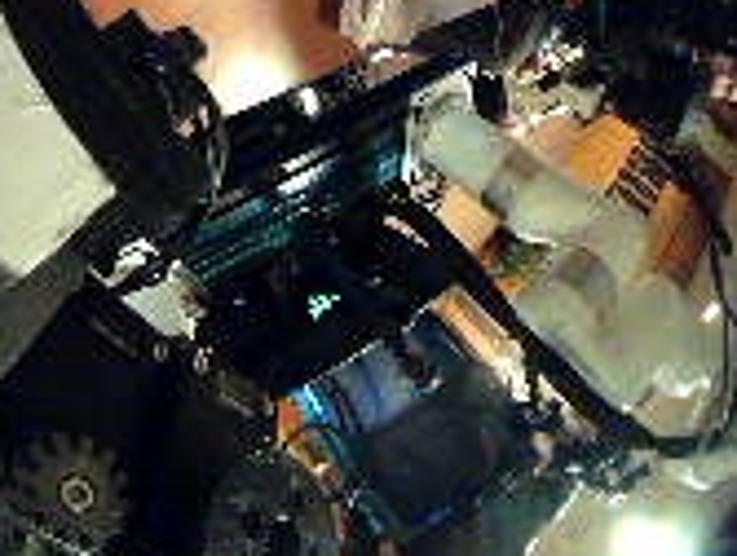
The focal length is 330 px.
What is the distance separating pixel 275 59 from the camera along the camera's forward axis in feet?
0.572

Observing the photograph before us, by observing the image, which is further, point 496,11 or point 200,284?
point 496,11

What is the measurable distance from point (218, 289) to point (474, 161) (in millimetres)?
379

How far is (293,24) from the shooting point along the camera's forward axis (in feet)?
0.526

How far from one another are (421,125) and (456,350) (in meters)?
0.596

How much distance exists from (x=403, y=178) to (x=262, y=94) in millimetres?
337

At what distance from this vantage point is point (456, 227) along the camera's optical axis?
3.618 m

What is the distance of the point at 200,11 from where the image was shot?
0.392ft

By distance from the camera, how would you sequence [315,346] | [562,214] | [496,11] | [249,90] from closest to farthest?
[249,90] → [562,214] → [315,346] → [496,11]

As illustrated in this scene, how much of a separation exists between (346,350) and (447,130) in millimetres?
306

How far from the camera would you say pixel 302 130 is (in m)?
0.354

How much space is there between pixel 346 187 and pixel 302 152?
0.110 m

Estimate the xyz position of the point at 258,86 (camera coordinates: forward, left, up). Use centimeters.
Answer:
(18.3, 6.9, 12.1)

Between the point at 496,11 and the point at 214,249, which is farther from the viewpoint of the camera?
the point at 496,11

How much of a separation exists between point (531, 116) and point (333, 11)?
0.900 m

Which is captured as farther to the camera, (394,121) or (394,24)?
(394,121)

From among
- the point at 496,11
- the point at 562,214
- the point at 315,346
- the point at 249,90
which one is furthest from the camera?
the point at 496,11

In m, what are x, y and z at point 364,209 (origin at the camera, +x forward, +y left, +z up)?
(0.519, 0.005, 0.102)

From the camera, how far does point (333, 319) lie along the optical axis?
492 millimetres

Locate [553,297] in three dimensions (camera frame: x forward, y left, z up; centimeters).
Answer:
(35.9, -19.4, -3.6)

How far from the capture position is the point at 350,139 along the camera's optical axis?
36.9 cm

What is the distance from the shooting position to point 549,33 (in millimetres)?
692

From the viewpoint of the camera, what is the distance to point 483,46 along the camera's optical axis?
0.681 m
